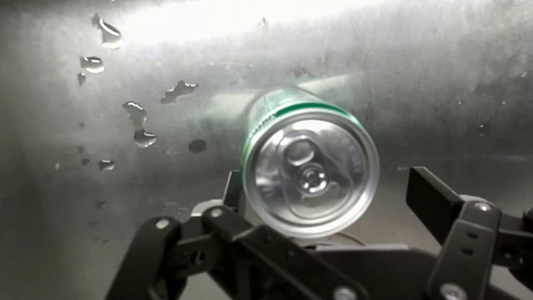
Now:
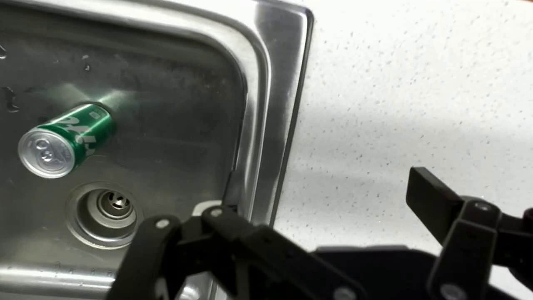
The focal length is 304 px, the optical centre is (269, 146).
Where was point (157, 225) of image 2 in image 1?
on the gripper
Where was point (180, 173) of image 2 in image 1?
[445, 178]
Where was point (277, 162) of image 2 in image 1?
out of view
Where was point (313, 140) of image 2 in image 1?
out of view
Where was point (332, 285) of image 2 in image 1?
on the gripper
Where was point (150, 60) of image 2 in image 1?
out of view
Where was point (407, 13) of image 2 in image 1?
out of view
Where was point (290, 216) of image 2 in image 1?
out of view
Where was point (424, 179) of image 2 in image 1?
on the gripper
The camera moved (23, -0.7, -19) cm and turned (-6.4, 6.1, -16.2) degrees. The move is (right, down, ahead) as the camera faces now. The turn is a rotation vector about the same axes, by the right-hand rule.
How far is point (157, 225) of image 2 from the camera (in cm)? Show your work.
Match in image 1: it moves with the camera, so can't triangulate
Estimated depth: about 10.7 cm
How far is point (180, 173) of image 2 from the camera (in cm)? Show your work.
Match in image 1: (445, 178)
Lens distortion: small
Corrected for the turn = (445, 178) rotated by (6.4, -6.1, 16.2) degrees = (393, 184)
Disparity in x = 393 - 180 = 213 px
Pixels from centre = 393 - 269 = 124 px
Depth = (focal length * move right - pixels from centre * move ahead) / disparity = (304 * 23 - 124 * (-19)) / 213 = (6992 - (-2356)) / 213 = 9348 / 213 = 43.9 cm
